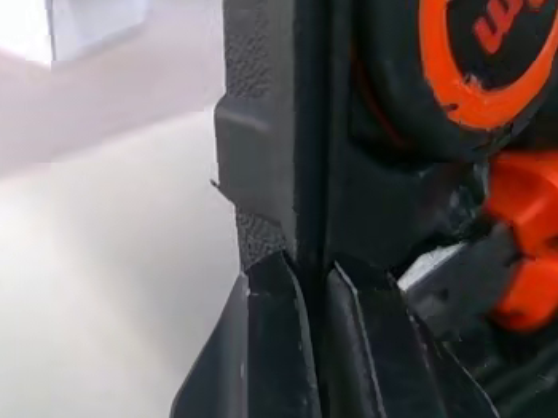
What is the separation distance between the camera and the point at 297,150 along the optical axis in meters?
0.087

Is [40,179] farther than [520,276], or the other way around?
[40,179]

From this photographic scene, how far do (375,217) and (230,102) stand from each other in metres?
0.030

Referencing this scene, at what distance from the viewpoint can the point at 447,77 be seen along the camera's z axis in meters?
0.096

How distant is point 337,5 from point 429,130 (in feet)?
0.089

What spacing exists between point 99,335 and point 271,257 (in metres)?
0.124

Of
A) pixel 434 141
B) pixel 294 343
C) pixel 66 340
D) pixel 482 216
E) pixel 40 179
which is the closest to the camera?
pixel 294 343

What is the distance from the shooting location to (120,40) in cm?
36.8

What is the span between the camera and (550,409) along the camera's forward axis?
135 millimetres

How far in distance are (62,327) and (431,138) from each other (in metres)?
0.146

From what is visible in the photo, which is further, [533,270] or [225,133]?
[533,270]

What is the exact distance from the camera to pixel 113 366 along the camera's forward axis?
7.51 inches

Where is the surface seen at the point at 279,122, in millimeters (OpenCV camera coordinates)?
(0, -12, 88)

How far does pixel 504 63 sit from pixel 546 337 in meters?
0.068

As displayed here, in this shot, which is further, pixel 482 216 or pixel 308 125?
pixel 482 216

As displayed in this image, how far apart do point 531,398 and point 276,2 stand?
0.333ft

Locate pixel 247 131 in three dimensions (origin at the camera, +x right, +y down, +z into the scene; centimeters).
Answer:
(-0.5, -1.2, 9.5)

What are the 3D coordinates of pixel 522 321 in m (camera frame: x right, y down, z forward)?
(0.052, 0.024, 0.136)

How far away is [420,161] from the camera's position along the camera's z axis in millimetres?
108

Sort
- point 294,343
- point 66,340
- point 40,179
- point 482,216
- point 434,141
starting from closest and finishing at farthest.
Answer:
1. point 294,343
2. point 434,141
3. point 482,216
4. point 66,340
5. point 40,179

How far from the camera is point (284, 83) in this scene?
0.085m

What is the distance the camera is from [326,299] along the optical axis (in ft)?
0.297

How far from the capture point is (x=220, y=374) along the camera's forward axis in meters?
0.068
